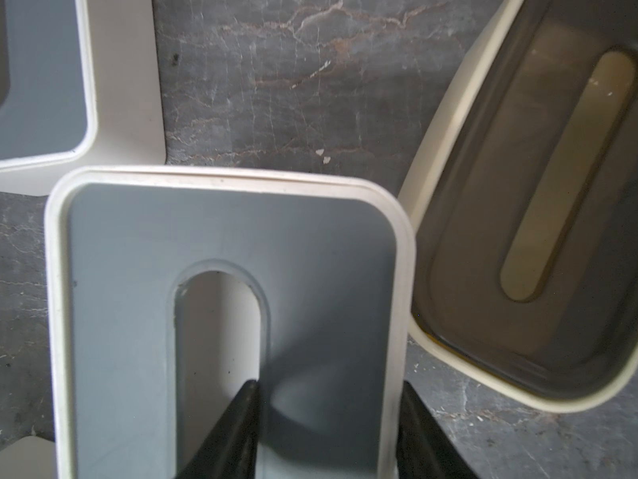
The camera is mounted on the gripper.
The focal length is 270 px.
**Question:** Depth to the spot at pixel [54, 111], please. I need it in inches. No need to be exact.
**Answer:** 6 in

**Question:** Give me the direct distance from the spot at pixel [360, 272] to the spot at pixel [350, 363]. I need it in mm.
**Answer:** 27 mm

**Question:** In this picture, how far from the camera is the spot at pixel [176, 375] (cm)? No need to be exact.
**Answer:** 9 cm

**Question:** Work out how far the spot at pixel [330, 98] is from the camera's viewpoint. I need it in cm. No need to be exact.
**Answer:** 19 cm

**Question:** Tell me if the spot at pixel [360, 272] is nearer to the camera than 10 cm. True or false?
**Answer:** true

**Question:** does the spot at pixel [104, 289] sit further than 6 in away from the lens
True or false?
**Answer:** false

